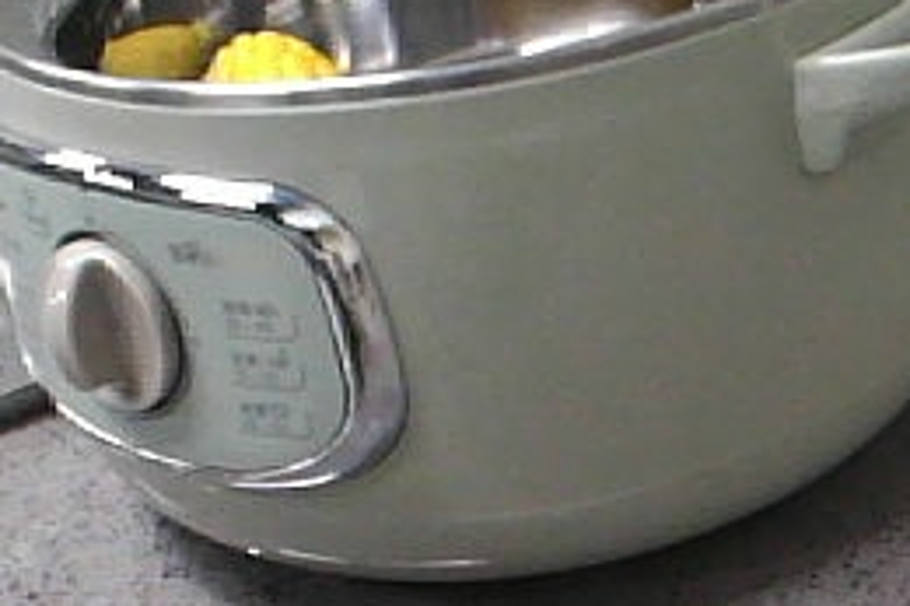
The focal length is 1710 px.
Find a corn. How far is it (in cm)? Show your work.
Position in the image: (267, 54)
Endpoints: (215, 57), (330, 57)
Apparent span = 330 - 215 = 115 px
True span ≈ 3.3 cm
Depth = focal length × true span / apparent span = 1710 × 3.3 / 115 = 49.1 cm
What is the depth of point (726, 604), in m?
0.393
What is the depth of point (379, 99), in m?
0.326
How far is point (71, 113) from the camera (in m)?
0.356
